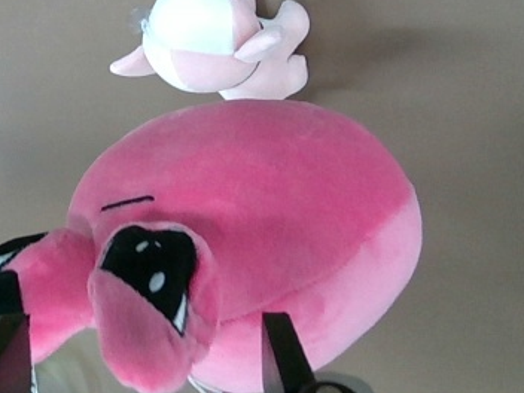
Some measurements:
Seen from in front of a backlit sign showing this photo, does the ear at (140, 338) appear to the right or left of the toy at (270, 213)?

left

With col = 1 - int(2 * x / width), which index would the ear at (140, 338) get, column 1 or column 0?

column 1

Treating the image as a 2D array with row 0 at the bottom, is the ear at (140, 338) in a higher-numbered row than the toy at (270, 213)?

no

